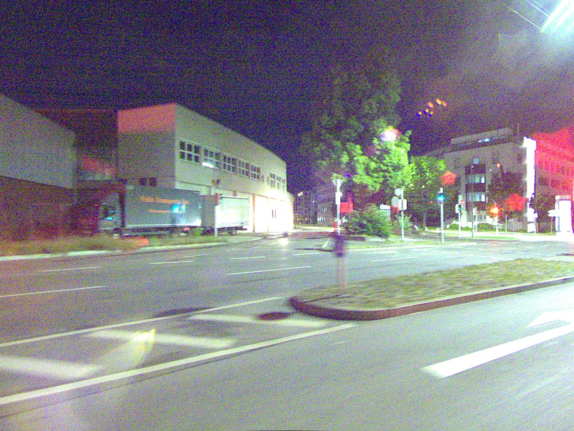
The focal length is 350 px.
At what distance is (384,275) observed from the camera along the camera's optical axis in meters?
8.19

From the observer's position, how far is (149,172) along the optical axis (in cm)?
3273

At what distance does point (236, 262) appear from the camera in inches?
461

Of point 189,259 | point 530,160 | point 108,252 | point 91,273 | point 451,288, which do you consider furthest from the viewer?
point 530,160

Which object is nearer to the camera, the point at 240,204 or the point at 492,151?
the point at 240,204

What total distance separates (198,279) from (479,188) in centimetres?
7342

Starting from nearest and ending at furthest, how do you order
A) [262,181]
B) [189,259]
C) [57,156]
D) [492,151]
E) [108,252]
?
1. [189,259]
2. [108,252]
3. [57,156]
4. [262,181]
5. [492,151]

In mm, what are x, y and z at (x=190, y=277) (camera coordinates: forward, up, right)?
(8636, -1445, -2351)

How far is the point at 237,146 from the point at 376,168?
2110 cm

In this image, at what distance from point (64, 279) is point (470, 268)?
10.2 meters

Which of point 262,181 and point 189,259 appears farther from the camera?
point 262,181

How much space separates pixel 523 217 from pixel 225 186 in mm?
61971

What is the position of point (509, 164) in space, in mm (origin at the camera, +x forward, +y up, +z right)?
(66436, 9197, 42085)

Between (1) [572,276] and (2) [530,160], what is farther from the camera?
(2) [530,160]

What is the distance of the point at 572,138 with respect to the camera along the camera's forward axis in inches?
651

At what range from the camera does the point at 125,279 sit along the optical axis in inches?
321

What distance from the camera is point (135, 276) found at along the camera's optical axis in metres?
8.72

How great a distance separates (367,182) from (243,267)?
17.3 metres

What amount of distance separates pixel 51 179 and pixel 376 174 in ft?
89.5

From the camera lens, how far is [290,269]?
9887mm

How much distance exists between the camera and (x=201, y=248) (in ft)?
57.6

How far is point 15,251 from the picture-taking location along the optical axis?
13.0 m

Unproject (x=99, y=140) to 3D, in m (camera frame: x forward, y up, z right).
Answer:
(37.51, 7.58, -19.73)
